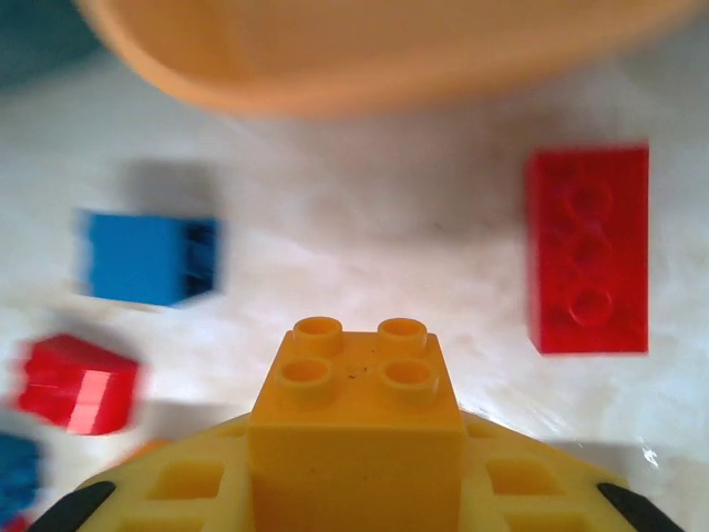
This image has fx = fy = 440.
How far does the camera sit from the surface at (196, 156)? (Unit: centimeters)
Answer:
Its depth is about 17.8 cm.
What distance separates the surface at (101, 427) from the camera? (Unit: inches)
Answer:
The camera is 7.4 in from the surface at (101, 427).
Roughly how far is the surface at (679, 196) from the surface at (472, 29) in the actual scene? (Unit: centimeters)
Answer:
My estimate is 9.0 cm.
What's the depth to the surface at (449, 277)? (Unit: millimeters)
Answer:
About 164 mm from the camera.
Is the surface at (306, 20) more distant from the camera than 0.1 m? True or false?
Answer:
true
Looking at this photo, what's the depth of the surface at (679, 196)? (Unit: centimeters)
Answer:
The depth is 14.5 cm.
